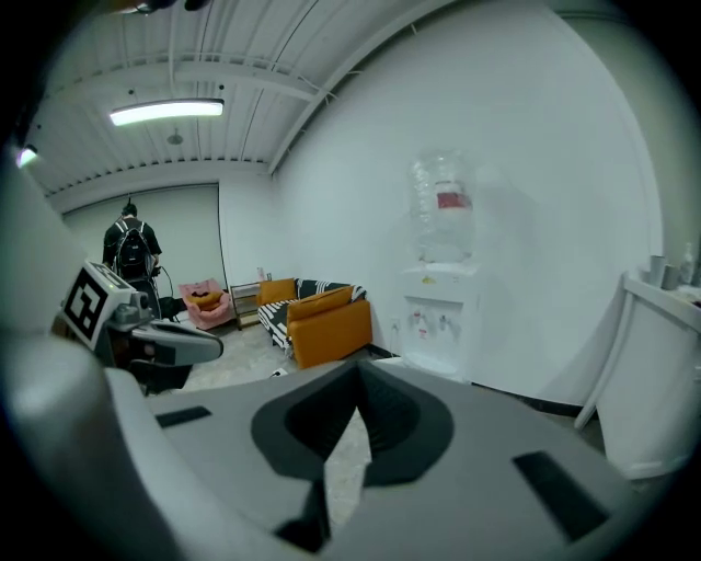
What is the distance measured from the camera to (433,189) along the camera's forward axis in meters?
0.541

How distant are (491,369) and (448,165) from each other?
41.58 inches

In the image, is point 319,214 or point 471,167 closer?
point 471,167

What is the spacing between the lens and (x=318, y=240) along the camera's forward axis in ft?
6.101

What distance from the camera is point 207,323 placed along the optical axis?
5.981 ft

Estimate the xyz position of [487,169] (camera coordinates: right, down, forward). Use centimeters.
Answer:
(64.3, -53.9, 57.9)

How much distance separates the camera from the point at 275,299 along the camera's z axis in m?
2.231

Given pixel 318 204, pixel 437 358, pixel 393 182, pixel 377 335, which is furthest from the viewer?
pixel 318 204

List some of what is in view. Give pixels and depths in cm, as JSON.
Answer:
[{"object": "dispenser", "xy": [440, 309], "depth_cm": 57.0}]

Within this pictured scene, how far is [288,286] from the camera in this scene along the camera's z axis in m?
2.404

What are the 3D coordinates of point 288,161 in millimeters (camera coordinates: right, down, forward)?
(-1079, -1938, 2244)

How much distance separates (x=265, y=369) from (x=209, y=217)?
9.096ft

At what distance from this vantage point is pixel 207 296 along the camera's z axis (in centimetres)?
196.4

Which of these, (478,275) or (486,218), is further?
(486,218)

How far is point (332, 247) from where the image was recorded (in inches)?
65.69

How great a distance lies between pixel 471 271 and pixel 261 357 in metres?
1.906

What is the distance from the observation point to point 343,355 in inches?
49.03

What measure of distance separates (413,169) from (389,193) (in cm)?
46.1
